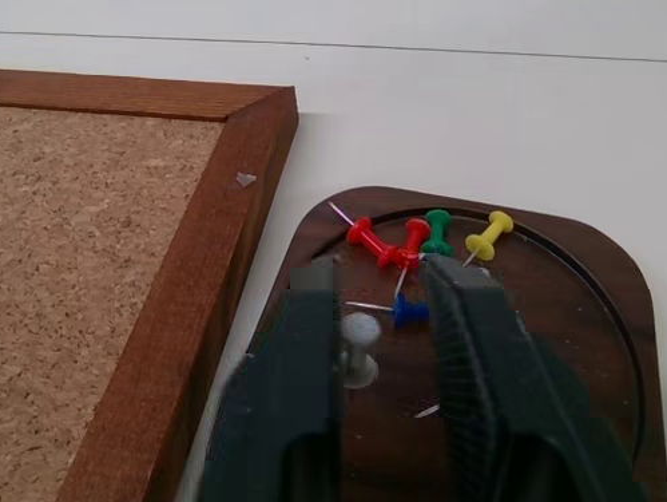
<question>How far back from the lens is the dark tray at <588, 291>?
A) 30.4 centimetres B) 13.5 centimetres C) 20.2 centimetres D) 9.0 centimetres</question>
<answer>B</answer>
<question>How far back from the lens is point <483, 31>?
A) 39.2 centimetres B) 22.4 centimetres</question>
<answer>B</answer>
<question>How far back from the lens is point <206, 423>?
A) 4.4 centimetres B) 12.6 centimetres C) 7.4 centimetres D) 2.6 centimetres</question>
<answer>B</answer>
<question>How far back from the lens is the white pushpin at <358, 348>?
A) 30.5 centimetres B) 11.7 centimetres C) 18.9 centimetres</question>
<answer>B</answer>
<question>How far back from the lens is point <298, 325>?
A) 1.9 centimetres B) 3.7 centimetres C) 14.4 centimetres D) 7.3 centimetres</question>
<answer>D</answer>
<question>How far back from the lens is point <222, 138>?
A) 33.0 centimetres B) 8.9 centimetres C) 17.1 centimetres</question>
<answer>C</answer>
